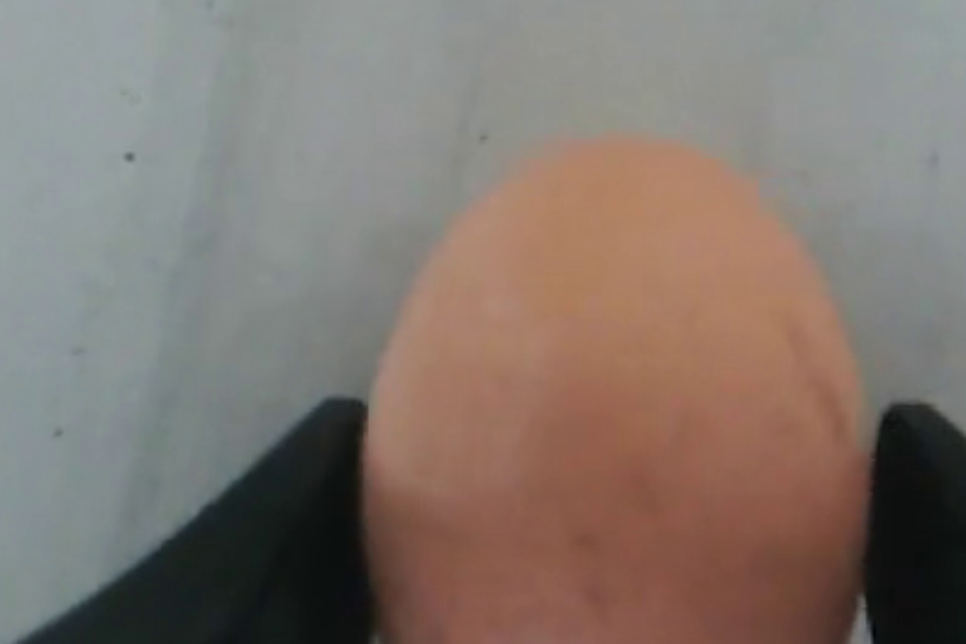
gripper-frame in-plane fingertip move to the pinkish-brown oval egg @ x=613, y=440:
0.2 centimeters to the left, 1.9 centimeters up
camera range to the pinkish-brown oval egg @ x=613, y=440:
9.4 centimeters
